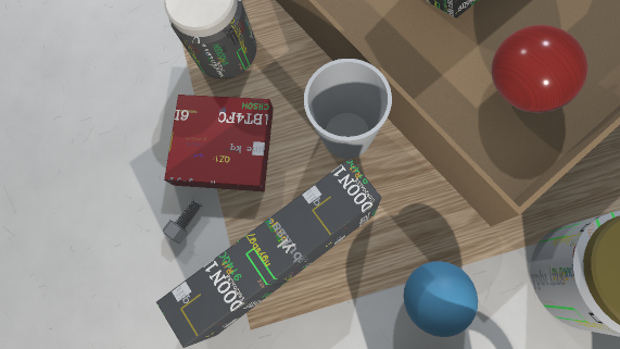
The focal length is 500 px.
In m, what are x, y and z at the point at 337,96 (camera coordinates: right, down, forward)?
(0.023, -0.069, 0.433)

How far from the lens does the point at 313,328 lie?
1.422 ft

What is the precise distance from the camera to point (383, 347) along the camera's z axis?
1.400 ft

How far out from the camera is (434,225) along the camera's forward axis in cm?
44.4

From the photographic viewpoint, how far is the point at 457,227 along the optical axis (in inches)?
17.42

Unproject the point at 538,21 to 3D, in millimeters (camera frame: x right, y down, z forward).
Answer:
(220, -148, 475)

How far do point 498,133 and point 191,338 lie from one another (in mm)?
312

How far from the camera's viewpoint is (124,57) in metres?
0.50

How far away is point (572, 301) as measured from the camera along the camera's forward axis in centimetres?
35.8

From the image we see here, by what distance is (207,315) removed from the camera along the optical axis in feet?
1.14

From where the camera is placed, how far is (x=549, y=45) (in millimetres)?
391

